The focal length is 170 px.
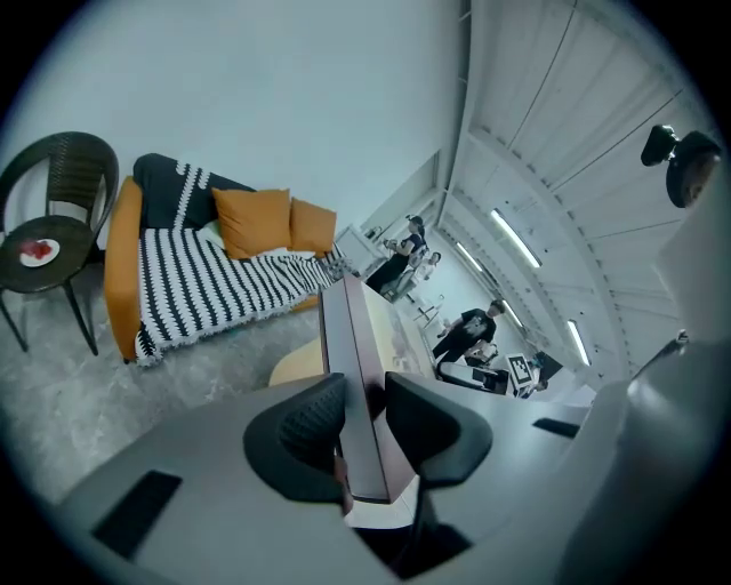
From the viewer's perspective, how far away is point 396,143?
143.5 centimetres

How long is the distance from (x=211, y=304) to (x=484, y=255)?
21.480ft

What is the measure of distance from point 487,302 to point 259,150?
23.123ft

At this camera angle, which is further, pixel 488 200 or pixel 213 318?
pixel 488 200

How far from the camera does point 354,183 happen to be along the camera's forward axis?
1591 millimetres

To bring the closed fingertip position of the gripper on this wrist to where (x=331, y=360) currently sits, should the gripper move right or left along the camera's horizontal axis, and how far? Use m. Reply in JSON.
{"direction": "left", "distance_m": 0.029}

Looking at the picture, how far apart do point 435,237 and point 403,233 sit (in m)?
1.902

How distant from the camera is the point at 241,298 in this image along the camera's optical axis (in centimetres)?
71.1

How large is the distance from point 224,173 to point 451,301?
261.20 inches

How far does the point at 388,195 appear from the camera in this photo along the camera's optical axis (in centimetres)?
227.9

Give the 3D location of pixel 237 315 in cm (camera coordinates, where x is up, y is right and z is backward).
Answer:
(-12.0, -56.8, -67.3)

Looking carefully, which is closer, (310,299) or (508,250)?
(310,299)

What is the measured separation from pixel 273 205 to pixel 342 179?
781 millimetres

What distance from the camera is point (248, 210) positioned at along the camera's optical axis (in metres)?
0.773

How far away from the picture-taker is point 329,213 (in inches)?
61.10

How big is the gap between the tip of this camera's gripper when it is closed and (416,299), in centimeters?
645.3

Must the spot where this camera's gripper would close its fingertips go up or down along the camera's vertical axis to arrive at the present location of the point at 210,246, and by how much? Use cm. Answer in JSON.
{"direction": "up", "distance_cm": 27.8}

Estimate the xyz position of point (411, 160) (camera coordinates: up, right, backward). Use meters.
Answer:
(1.634, 0.607, -1.864)

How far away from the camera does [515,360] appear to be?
0.824 ft

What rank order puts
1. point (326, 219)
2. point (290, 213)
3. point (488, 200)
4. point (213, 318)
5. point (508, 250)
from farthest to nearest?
point (508, 250)
point (488, 200)
point (326, 219)
point (290, 213)
point (213, 318)

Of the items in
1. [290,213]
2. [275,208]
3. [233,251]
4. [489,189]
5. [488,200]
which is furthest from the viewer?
[488,200]

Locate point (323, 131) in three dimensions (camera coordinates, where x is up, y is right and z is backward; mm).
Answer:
(1052, -267, -908)

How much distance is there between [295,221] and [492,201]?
3.583m

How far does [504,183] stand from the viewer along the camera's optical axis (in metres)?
2.051

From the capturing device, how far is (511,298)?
479.3 centimetres

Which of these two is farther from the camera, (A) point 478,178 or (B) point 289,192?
(A) point 478,178

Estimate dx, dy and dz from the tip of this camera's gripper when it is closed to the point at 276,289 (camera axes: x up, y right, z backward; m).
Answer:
(0.051, -0.508, -0.829)
